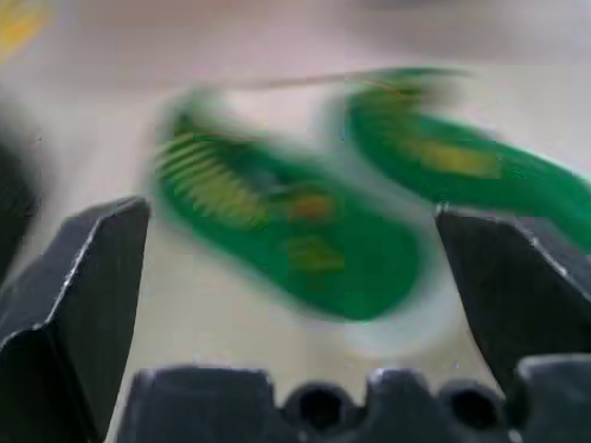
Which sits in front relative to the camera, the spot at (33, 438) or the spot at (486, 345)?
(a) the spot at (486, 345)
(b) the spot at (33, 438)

b

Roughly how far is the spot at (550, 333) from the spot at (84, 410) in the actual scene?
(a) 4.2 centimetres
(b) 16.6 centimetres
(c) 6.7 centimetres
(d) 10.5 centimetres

c

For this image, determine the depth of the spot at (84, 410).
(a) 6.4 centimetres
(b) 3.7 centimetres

a

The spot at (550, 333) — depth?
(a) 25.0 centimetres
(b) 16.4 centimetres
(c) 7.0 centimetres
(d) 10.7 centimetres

c

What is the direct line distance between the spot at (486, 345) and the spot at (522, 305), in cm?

1.4 centimetres.

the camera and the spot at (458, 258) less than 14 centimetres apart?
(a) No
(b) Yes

b

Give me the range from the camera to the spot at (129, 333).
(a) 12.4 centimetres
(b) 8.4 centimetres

b

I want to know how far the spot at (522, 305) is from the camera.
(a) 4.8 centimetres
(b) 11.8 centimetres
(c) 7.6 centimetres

c

